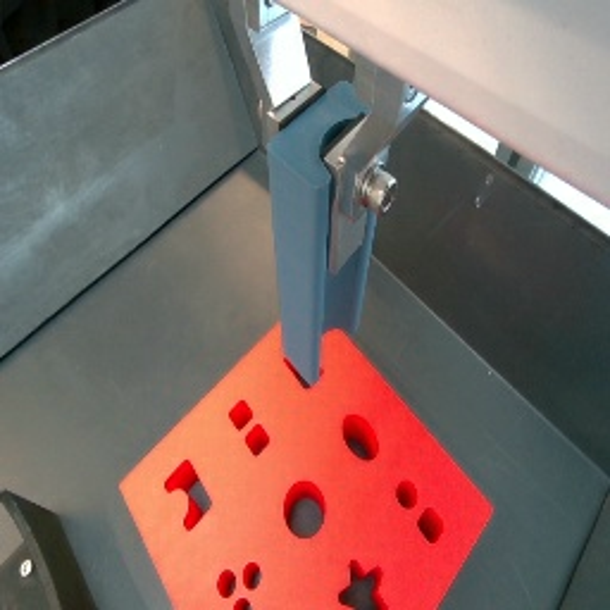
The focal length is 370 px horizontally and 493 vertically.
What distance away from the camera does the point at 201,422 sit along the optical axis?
0.35 meters

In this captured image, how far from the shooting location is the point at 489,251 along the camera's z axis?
14.16 inches

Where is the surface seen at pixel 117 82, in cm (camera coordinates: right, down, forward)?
(-23.5, -21.8, 48.0)

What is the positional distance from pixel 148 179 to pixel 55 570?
0.35 metres

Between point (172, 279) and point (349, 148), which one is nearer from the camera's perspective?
point (349, 148)

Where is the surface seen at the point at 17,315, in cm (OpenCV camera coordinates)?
(-33.4, 1.0, 43.9)

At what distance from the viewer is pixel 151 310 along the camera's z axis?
46.0 centimetres

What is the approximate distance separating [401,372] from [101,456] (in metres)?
0.33

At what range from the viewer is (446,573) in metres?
0.29

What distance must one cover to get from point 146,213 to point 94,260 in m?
0.08

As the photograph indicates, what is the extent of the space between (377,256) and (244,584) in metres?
0.32

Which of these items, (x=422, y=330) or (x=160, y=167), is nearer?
(x=422, y=330)

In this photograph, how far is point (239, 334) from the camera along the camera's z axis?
0.44 m

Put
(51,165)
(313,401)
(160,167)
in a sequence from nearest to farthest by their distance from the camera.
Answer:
(313,401), (51,165), (160,167)

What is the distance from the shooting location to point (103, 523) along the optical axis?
1.180ft

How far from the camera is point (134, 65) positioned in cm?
48.8

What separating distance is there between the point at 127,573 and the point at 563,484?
0.42 metres

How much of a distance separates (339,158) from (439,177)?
0.945ft

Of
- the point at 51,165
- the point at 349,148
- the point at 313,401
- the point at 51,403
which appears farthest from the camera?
the point at 51,165

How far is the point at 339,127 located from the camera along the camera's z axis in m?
0.13

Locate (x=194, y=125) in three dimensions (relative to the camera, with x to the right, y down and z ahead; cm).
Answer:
(-14.9, -19.3, 53.0)

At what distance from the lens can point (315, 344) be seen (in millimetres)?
170

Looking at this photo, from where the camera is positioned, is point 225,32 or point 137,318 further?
point 225,32
